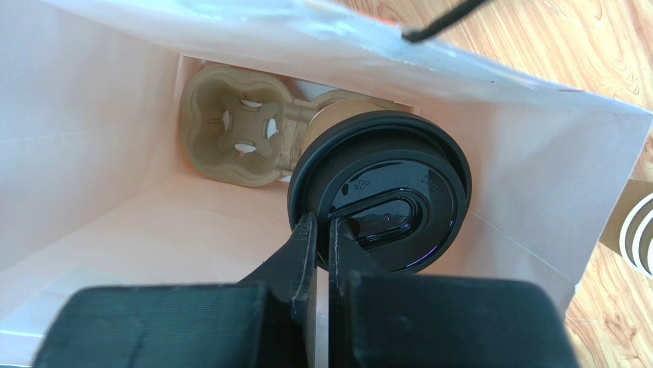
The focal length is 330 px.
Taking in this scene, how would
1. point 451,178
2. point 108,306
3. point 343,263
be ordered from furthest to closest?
point 451,178 > point 343,263 > point 108,306

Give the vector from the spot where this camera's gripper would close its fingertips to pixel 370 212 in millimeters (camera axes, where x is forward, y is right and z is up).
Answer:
(-6, 22, 4)

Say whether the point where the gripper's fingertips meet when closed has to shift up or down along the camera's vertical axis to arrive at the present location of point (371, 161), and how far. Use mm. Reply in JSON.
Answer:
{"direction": "up", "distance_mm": 26}

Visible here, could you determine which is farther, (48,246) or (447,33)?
(447,33)

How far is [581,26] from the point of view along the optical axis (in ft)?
1.101

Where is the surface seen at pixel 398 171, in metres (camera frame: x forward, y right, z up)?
(0.137, 0.032, 0.004)

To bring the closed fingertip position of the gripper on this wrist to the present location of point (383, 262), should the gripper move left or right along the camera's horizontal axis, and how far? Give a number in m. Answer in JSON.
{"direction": "right", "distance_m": 0.029}

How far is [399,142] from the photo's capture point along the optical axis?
0.445 ft

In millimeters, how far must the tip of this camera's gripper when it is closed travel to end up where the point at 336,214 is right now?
12

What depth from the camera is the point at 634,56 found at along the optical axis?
345 millimetres

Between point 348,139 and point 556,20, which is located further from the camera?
point 556,20

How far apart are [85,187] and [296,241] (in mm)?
191

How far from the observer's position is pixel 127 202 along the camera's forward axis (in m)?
0.268

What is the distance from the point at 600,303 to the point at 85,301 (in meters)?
0.569

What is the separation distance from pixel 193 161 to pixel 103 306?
30.4 centimetres

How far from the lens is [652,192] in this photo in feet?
0.955

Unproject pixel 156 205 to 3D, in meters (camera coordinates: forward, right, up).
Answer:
(0.277, -0.140, -0.019)

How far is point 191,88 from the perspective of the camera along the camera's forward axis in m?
0.302

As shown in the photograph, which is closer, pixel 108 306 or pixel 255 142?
pixel 108 306

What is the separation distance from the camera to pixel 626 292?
1.381 feet

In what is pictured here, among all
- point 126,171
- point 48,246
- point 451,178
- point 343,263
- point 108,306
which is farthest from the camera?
point 126,171

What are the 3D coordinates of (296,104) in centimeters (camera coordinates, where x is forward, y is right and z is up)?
(31.8, -2.5, 7.6)

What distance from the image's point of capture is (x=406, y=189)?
140mm

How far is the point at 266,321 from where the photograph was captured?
3.9 cm

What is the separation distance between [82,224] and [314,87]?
0.742 ft

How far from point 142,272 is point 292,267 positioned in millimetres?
170

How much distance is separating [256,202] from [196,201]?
0.054m
